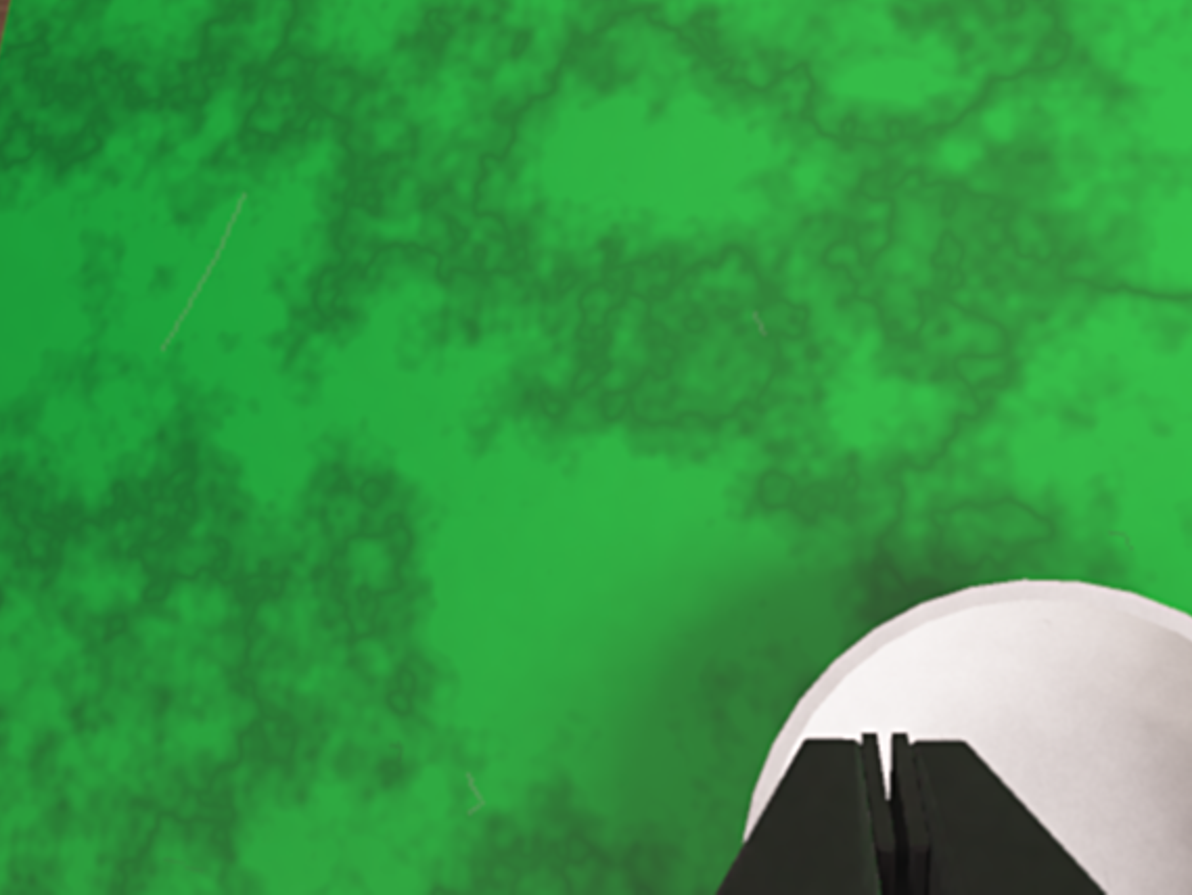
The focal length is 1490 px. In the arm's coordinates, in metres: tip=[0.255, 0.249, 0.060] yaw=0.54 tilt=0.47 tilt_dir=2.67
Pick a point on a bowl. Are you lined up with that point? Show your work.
Bowl: at (1111, 739)
Spot straight below the gripper: (1019, 748)
Offset right in the picture ≈ 0.015 m
Offset up in the picture ≈ 0.002 m
Picture right, in the arm's axes = (cos(yaw), sin(yaw)) = (cos(0.54), sin(0.54)) = (0.858, 0.514)
Picture up, in the arm's axes = (-sin(yaw), cos(yaw)) = (-0.514, 0.858)
Move = offset right × picture right + offset up × picture up = 0.015 × (0.858, 0.514) + 0.002 × (-0.514, 0.858) = (0.012, 0.009) m
Goal = tip + move = (0.255, 0.249) + (0.012, 0.009) = (0.267, 0.258) m
Length of the move = √(0.012² + 0.009²) = 0.015 m
Lined up (within 0.02 m)? 0.015 < 0.02, so yes
